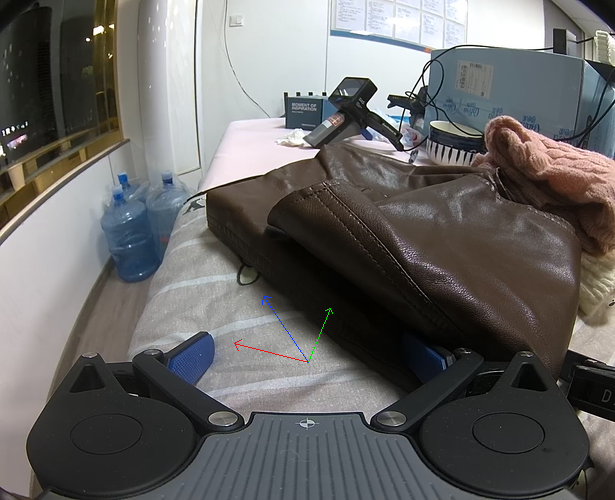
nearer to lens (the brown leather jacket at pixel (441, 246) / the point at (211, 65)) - the brown leather jacket at pixel (441, 246)
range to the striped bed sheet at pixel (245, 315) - 16.4 cm
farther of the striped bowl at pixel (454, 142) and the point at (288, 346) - the striped bowl at pixel (454, 142)
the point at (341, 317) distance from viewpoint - 14.6 cm
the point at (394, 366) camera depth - 13.1 cm
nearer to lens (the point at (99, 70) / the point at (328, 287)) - the point at (328, 287)
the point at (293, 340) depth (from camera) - 15.0 cm
